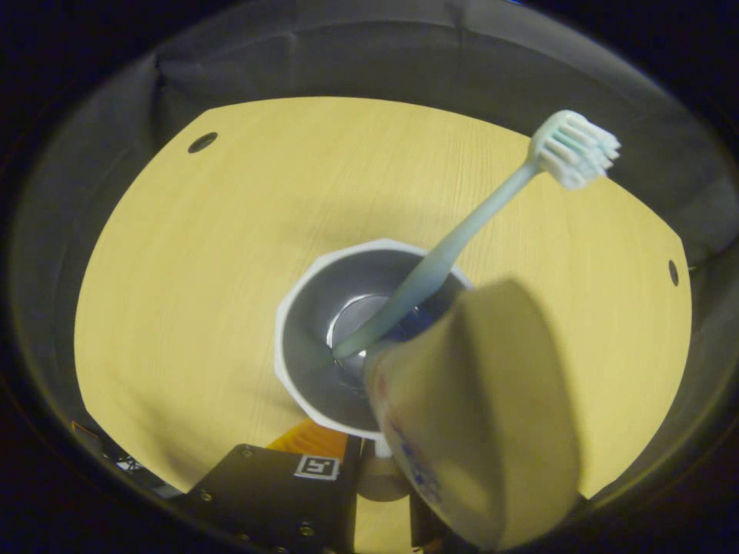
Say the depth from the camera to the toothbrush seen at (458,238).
7.7 cm
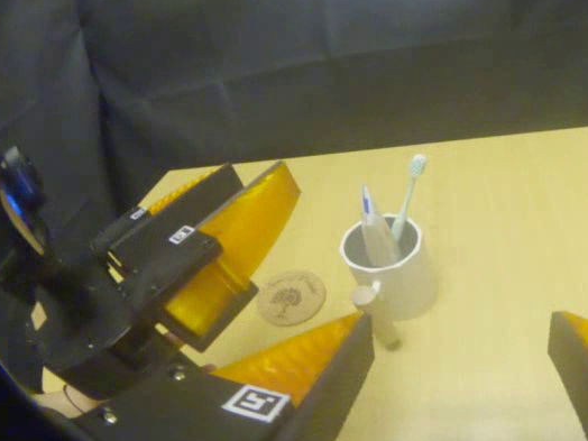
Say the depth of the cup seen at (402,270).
29.2 cm
